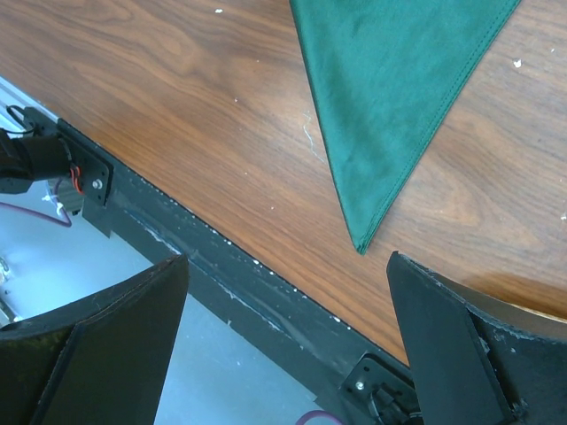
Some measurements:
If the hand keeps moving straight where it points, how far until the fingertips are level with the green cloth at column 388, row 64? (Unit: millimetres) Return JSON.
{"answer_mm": 205}

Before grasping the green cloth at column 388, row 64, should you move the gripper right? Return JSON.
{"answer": true}

